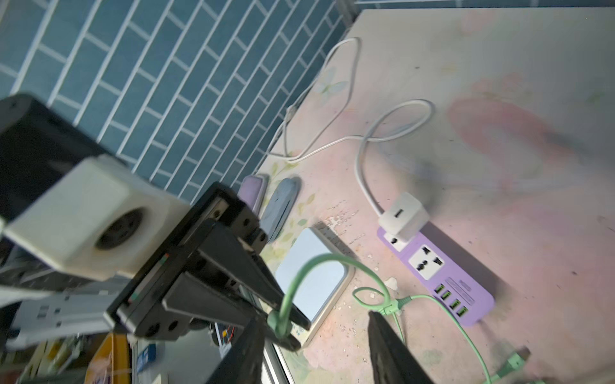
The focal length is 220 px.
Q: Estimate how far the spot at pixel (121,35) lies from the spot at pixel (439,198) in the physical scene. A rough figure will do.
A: Roughly 66 cm.
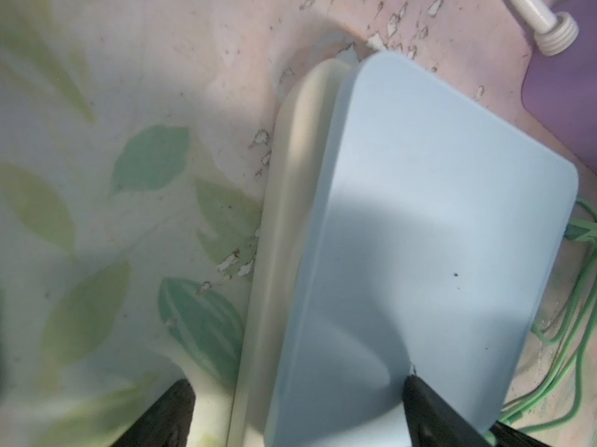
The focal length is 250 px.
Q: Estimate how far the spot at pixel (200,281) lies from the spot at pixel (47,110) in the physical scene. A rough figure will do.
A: Roughly 6 cm.
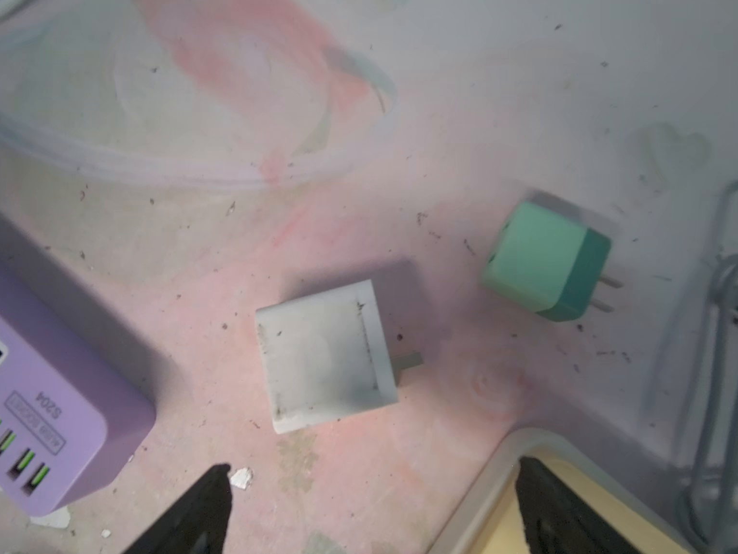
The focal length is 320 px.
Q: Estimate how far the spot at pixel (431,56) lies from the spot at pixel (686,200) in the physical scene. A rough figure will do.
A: Roughly 17 cm.
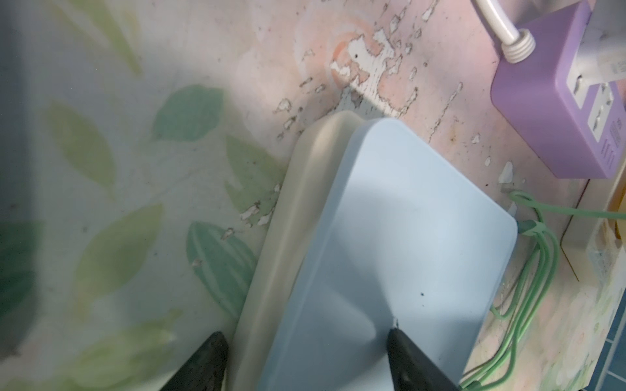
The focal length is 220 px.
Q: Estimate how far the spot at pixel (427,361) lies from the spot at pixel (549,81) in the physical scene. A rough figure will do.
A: Roughly 16 cm.
